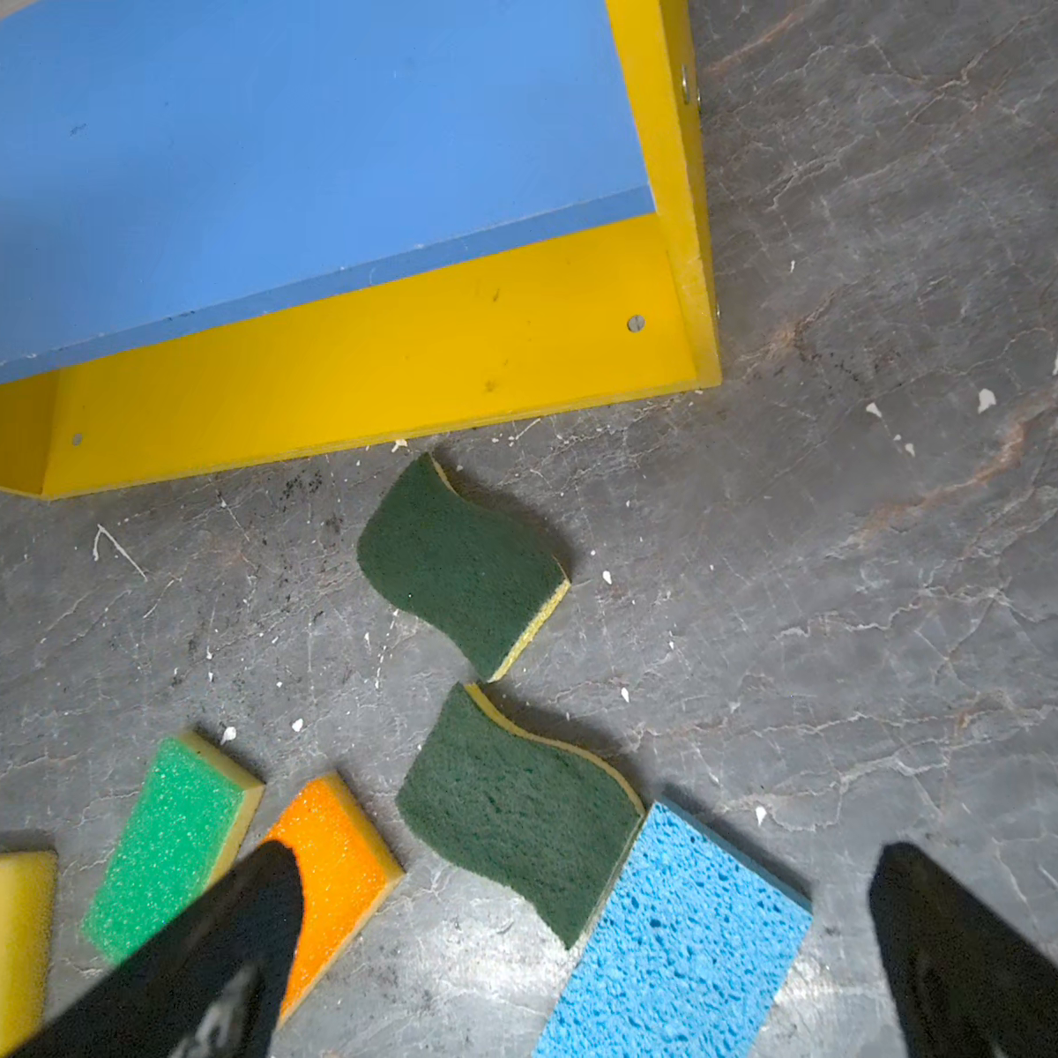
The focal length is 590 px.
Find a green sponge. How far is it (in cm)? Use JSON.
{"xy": [445, 556], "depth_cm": 31.5}
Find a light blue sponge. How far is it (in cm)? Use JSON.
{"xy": [698, 935], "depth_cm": 25.5}
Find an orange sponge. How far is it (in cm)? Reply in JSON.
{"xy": [352, 872], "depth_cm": 30.4}
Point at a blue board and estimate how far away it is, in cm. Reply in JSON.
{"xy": [128, 174], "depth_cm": 26.2}
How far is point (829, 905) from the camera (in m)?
0.26
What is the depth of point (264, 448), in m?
0.39
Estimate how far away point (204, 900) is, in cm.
7.8
